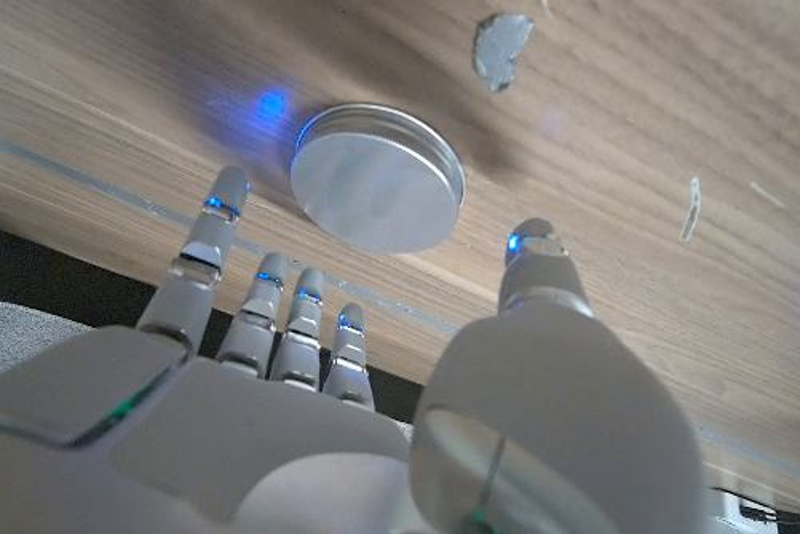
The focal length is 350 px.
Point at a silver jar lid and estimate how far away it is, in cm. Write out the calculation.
Location: (358, 149)
Opposite edges: (293, 157), (462, 199)
Size in pixels = sqrt((462 - 293)^2 + (199 - 157)^2) = 174 px
Actual size: about 7.6 cm
Depth = focal length * actual size / size in pixels = 350 * 7.6 / 174 = 15.3 cm
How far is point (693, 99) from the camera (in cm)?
10.8
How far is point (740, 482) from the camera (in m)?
0.553
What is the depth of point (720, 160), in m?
0.121
